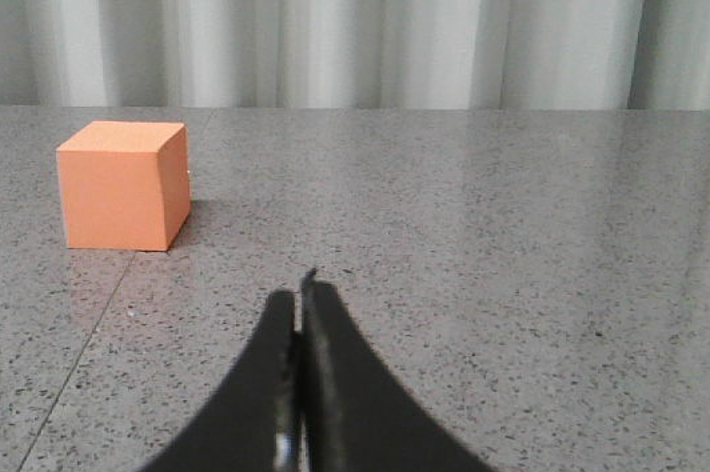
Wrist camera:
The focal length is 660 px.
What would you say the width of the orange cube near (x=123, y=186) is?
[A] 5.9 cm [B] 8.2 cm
[B]
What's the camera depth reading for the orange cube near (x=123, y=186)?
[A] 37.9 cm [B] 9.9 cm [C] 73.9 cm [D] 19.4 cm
[A]
